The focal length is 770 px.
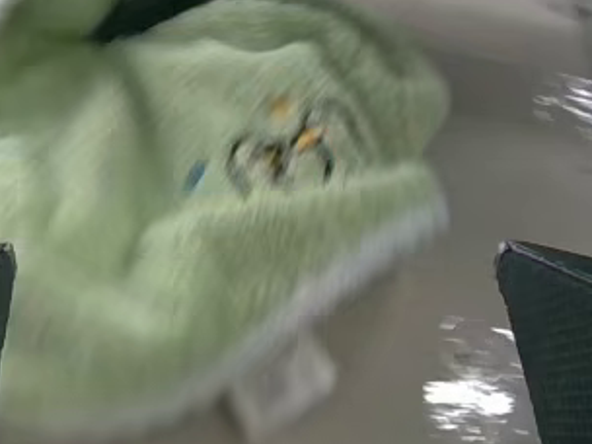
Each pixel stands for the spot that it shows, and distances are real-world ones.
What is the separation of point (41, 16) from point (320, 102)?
0.099 m

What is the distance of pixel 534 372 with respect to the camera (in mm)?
99

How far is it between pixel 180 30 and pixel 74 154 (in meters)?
0.073

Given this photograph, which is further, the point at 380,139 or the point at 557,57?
the point at 557,57

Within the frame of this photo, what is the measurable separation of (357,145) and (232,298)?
73mm

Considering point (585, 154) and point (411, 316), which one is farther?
point (585, 154)

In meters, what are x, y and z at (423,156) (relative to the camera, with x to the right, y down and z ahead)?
(0.043, -0.023, 0.277)

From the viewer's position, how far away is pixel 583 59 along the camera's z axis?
351mm

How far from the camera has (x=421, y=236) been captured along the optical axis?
217 mm

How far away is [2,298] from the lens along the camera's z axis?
0.094 m

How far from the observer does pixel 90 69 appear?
25.4 cm

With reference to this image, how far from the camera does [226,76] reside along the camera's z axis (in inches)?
9.86

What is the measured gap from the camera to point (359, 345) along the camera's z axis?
206mm

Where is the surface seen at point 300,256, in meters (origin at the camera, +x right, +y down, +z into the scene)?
(0.001, 0.009, 0.206)

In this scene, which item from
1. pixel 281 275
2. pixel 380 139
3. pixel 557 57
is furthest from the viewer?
pixel 557 57

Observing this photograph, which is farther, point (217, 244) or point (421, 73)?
point (421, 73)

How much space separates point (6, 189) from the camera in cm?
19.9

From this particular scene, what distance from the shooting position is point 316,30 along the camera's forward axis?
27.8cm

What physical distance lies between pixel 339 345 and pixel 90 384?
6.6 centimetres

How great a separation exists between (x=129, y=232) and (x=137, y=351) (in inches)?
1.68

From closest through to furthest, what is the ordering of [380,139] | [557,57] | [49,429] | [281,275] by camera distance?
1. [49,429]
2. [281,275]
3. [380,139]
4. [557,57]

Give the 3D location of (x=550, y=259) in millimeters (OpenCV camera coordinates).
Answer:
(29, 4, 96)

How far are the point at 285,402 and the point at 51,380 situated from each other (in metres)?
0.056
